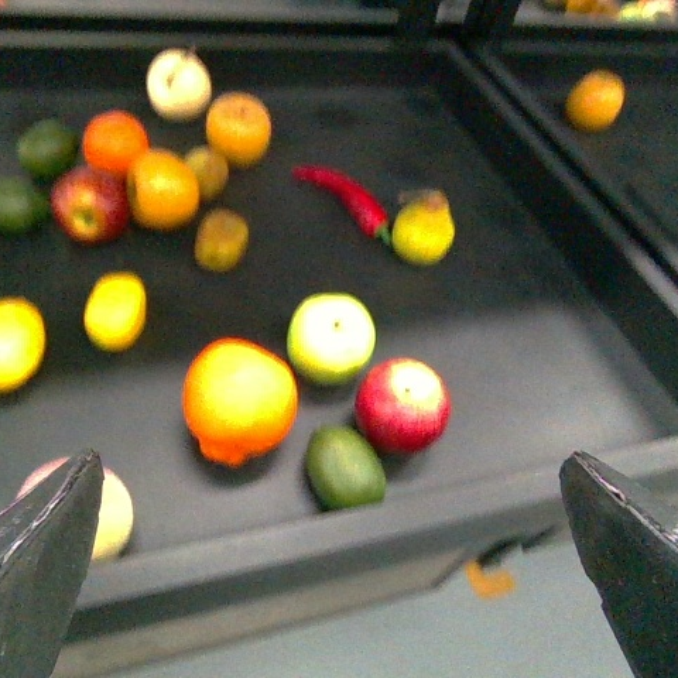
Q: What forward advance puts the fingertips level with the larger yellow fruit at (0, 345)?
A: The larger yellow fruit at (0, 345): 0.331m.
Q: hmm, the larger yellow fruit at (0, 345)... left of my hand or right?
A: For the larger yellow fruit at (0, 345), it's left.
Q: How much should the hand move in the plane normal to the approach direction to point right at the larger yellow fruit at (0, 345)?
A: Move 0.245m left and 0.166m down.
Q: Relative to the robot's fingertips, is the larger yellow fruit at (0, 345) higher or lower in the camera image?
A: The larger yellow fruit at (0, 345) is higher in the camera image.
